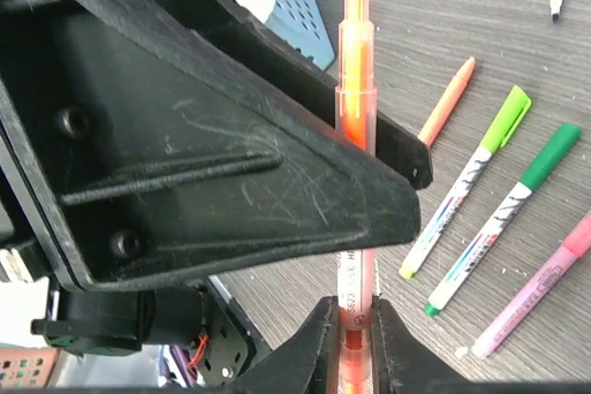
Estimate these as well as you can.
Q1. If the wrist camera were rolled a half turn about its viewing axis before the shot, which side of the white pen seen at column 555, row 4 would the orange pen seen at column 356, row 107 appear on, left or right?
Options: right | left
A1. right

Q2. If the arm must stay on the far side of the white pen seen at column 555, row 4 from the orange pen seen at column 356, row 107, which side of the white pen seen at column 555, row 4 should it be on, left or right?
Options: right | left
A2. right

